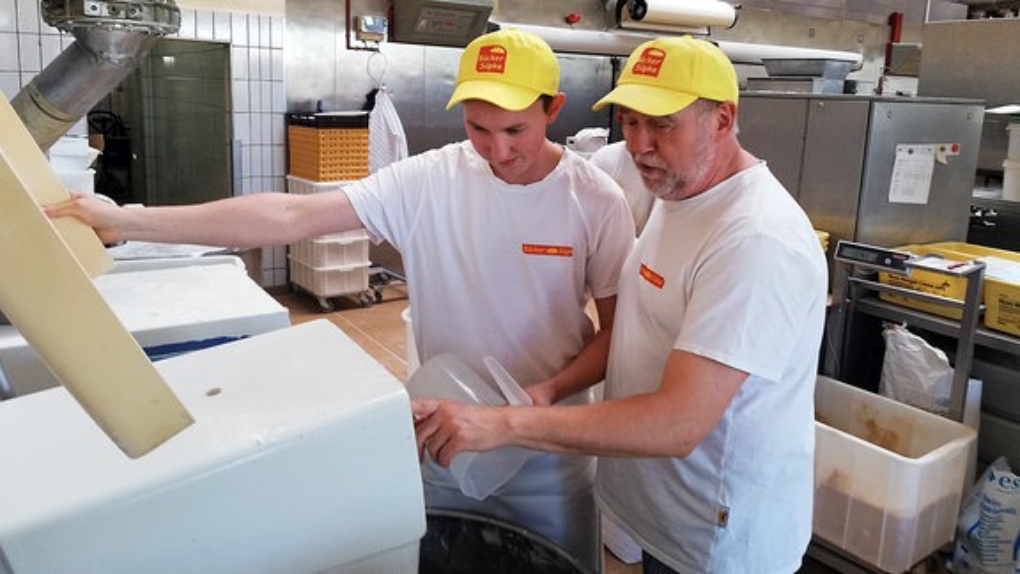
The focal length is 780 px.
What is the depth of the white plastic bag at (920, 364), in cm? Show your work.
Edges: (885, 324), (945, 415)
Actual size ≈ 35.8 cm
Size in the image = √((945 − 885)² + (415 − 324)²) = 109 px
Distance from the camera = focal length × actual size ÷ size in the image = 780 × 35.8 ÷ 109 = 256.2 cm
